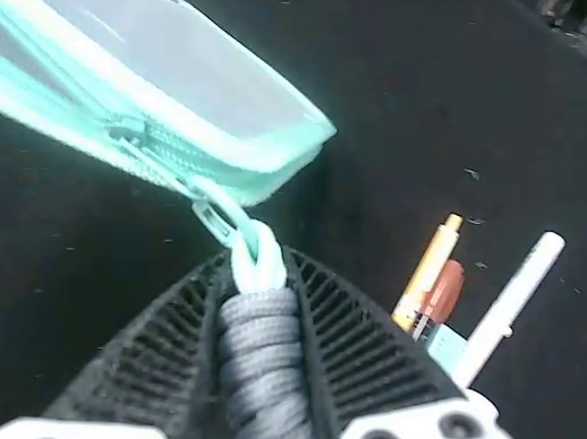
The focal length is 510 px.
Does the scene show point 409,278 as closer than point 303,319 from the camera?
No

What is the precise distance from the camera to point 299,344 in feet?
0.37

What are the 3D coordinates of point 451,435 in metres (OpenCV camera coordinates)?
(0.024, 0.032, 0.078)

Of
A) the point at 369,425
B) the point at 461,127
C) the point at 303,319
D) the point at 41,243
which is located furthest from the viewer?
the point at 461,127

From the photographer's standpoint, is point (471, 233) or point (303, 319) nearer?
point (303, 319)

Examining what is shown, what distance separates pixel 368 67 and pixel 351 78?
0.055 feet

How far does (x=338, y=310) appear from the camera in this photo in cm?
10.9

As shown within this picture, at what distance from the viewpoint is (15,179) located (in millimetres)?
271

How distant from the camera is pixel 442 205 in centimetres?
31.9

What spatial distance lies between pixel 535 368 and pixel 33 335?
10.41 inches

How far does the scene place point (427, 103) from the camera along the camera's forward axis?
34.5 cm

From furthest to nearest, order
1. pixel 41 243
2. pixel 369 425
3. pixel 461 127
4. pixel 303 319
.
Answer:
pixel 461 127 > pixel 41 243 > pixel 303 319 > pixel 369 425

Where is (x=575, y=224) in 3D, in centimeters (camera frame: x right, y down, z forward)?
(18.4, 0.3, 33.4)

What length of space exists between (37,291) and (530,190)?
0.30 metres

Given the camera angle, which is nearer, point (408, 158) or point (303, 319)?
point (303, 319)

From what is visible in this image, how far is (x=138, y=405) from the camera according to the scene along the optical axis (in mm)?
86

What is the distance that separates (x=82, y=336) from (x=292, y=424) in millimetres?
180

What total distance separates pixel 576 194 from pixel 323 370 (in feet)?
1.02

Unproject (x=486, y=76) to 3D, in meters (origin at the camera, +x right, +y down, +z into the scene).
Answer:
(0.139, -0.103, 0.364)

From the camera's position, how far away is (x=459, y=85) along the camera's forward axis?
35.6 centimetres

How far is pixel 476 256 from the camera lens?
311 mm

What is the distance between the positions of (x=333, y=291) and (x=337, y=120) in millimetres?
222

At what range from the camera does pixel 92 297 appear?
0.26 metres
